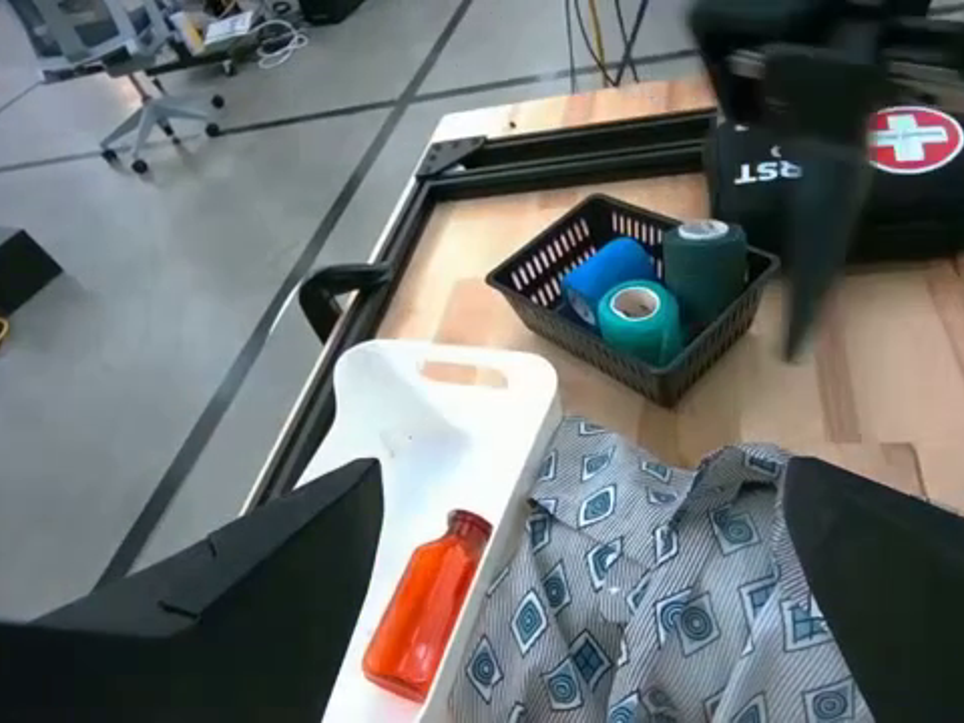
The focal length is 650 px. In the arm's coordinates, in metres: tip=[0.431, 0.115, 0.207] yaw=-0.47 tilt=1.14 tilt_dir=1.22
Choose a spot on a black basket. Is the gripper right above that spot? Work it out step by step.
Black basket: at (693, 348)
Going straight down, the gripper lands: below the picture
Offset right in the picture ≈ 0.037 m
Offset up in the picture ≈ 0.196 m
Picture right, in the arm's axes = (cos(yaw), sin(yaw)) = (cos(-0.47), sin(-0.47)) = (0.892, -0.453)
Picture up, in the arm's axes = (-sin(yaw), cos(yaw)) = (0.453, 0.892)
Move = offset right * picture right + offset up * picture up = 0.037 * (0.892, -0.453) + 0.196 * (0.453, 0.892) = (0.122, 0.158) m
Goal = tip + move = (0.431, 0.115) + (0.122, 0.158) = (0.553, 0.273) m
Distance to move = sqrt(0.122^2 + 0.158^2) = 0.200 m
Lined up (within 0.02 m)? 0.200 >= 0.02, so no
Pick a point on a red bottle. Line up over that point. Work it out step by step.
Red bottle: at (424, 605)
Going straight down, the gripper lands: below the picture
Offset right in the picture ≈ -0.110 m
Offset up in the picture ≈ 0.069 m
Picture right, in the arm's axes = (cos(yaw), sin(yaw)) = (cos(-0.47), sin(-0.47)) = (0.892, -0.453)
Picture up, in the arm's axes = (-sin(yaw), cos(yaw)) = (0.453, 0.892)
Move = offset right * picture right + offset up * picture up = -0.110 * (0.892, -0.453) + 0.069 * (0.453, 0.892) = (-0.067, 0.111) m
Goal = tip + move = (0.431, 0.115) + (-0.067, 0.111) = (0.364, 0.226) m
Distance to move = sqrt((-0.067)^2 + 0.111^2) = 0.130 m
Already lined up (within 0.02 m)? 0.130 >= 0.02, so no
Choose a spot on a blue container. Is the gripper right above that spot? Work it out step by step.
Blue container: at (607, 270)
Going straight down, the gripper lands: below the picture
Offset right in the picture ≈ -0.004 m
Offset up in the picture ≈ 0.277 m
Picture right, in the arm's axes = (cos(yaw), sin(yaw)) = (cos(-0.47), sin(-0.47)) = (0.892, -0.453)
Picture up, in the arm's axes = (-sin(yaw), cos(yaw)) = (0.453, 0.892)
Move = offset right * picture right + offset up * picture up = -0.004 * (0.892, -0.453) + 0.277 * (0.453, 0.892) = (0.122, 0.249) m
Goal = tip + move = (0.431, 0.115) + (0.122, 0.249) = (0.553, 0.364) m
Distance to move = sqrt(0.122^2 + 0.249^2) = 0.277 m
Lined up (within 0.02 m)? 0.277 >= 0.02, so no
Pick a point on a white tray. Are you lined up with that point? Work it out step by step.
White tray: at (408, 410)
Going straight down, the gripper lands: below the picture
Offset right in the picture ≈ -0.137 m
Offset up in the picture ≈ 0.196 m
Picture right, in the arm's axes = (cos(yaw), sin(yaw)) = (cos(-0.47), sin(-0.47)) = (0.892, -0.453)
Picture up, in the arm's axes = (-sin(yaw), cos(yaw)) = (0.453, 0.892)
Move = offset right * picture right + offset up * picture up = -0.137 * (0.892, -0.453) + 0.196 * (0.453, 0.892) = (-0.033, 0.237) m
Goal = tip + move = (0.431, 0.115) + (-0.033, 0.237) = (0.398, 0.352) m
Distance to move = sqrt((-0.033)^2 + 0.237^2) = 0.239 m
Lined up (within 0.02 m)? 0.239 >= 0.02, so no
